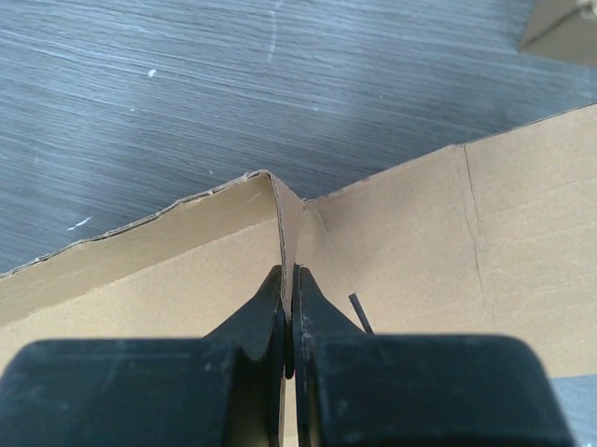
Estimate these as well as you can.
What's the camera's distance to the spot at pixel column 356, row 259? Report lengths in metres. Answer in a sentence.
The spot at pixel column 356, row 259 is at a depth of 0.194 metres.
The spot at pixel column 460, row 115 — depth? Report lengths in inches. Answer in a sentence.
From the lens, the spot at pixel column 460, row 115 is about 8.4 inches away.
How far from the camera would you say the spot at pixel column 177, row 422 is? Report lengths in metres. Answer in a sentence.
The estimated depth of the spot at pixel column 177, row 422 from the camera is 0.033 metres.
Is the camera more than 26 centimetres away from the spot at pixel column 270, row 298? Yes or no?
no
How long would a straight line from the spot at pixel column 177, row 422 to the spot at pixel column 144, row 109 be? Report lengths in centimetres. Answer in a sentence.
Measured point to point, the spot at pixel column 177, row 422 and the spot at pixel column 144, row 109 are 25.1 centimetres apart.
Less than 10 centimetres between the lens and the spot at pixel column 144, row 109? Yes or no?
no
